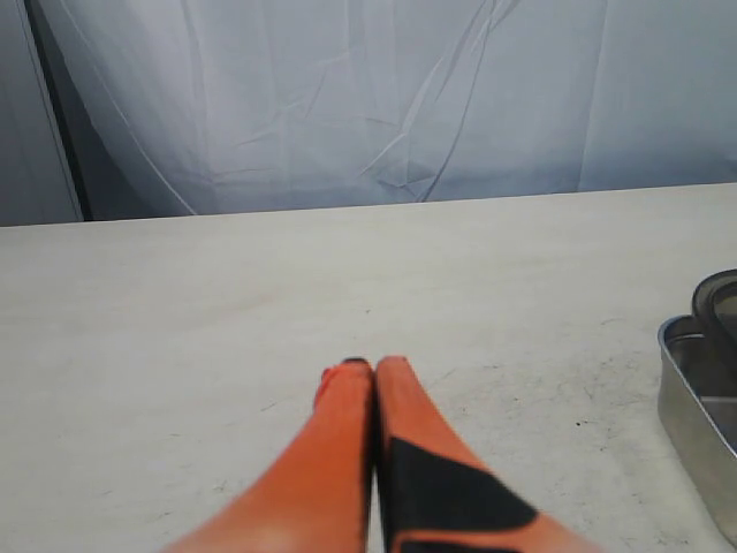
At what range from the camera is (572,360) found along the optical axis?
1.418 feet

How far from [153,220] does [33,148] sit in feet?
1.156

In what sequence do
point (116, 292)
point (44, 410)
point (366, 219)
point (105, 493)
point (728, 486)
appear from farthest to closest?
1. point (366, 219)
2. point (116, 292)
3. point (44, 410)
4. point (105, 493)
5. point (728, 486)

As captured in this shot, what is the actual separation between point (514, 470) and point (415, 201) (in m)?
0.475

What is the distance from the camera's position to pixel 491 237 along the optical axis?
614mm

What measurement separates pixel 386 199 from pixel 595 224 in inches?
10.40

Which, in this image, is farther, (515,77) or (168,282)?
(515,77)

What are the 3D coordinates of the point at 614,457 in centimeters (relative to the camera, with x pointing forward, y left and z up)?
(35.0, -15.1, -12.7)

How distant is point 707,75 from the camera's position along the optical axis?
2.403ft

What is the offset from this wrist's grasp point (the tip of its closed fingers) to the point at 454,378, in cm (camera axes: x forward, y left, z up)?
(29.4, -6.2, -6.1)

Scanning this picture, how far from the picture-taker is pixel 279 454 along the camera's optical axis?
0.352 m

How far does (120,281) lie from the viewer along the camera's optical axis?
0.543 metres

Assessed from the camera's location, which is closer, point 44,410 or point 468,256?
point 44,410

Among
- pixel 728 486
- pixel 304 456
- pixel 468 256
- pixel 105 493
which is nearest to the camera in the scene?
pixel 304 456

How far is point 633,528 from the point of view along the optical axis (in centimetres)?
30.9

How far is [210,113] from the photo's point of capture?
67.9 centimetres

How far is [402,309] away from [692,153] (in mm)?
538

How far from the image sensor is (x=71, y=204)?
0.915m

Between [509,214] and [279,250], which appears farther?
[509,214]

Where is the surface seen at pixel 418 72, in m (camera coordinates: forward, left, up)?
(0.695, -0.063, 0.219)

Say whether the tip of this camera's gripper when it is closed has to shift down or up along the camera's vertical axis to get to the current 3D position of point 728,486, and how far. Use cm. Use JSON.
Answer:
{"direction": "down", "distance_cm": 8.7}

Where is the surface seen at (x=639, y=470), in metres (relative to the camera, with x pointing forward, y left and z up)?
(0.341, -0.163, -0.131)

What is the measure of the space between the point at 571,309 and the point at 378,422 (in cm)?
43.1

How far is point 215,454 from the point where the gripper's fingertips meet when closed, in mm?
270

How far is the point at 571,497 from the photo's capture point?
32.6cm

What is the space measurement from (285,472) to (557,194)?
2.536 feet

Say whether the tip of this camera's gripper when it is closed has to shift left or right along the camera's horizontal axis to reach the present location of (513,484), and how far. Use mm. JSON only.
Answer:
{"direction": "right", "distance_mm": 83}
